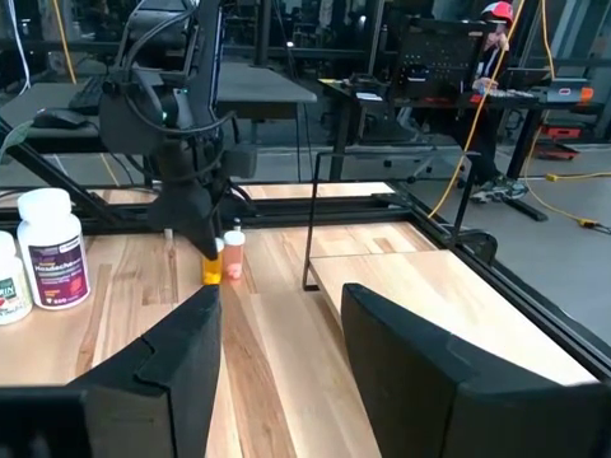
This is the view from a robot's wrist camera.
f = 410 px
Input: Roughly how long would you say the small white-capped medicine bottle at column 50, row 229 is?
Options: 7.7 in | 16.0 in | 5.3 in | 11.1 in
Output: 5.3 in
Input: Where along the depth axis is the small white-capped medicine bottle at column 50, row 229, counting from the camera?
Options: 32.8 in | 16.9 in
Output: 16.9 in
